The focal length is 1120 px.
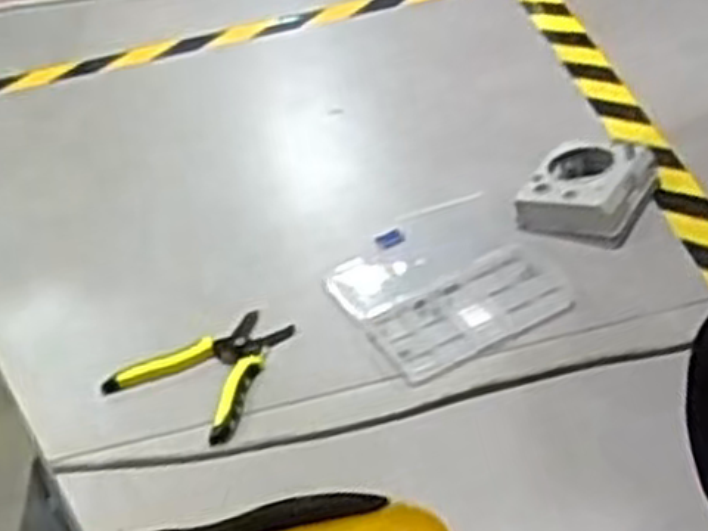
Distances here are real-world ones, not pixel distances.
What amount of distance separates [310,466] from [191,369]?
0.176 m

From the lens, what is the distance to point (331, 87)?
4.667ft

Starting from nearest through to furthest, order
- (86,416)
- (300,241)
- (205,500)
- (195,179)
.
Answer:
1. (205,500)
2. (86,416)
3. (300,241)
4. (195,179)

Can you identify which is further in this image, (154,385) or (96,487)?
(154,385)

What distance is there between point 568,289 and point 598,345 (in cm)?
8.0

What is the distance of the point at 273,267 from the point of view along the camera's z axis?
1111 mm

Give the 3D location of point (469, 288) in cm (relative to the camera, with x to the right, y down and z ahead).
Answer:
(10.6, 2.1, 102.0)

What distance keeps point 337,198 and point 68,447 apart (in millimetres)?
395

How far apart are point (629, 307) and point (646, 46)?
0.458 meters

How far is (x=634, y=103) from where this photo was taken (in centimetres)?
123.4

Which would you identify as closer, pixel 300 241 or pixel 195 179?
pixel 300 241

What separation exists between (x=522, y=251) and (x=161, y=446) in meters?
0.371

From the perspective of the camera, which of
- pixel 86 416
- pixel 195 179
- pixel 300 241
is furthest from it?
pixel 195 179

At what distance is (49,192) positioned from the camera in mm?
1316

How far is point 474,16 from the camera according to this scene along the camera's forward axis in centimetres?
151.4

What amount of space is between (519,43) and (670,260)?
493 millimetres

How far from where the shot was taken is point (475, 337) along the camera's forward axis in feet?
3.191

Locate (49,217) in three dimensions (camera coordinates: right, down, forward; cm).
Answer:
(-34.3, -5.4, 130.4)

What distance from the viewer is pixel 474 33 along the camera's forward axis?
1.477 meters

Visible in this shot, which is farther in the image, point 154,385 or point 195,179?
point 195,179

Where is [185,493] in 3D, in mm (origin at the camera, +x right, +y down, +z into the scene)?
(-132, 179, 889)

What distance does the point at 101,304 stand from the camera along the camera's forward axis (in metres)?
1.137

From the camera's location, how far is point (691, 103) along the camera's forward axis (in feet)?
3.940
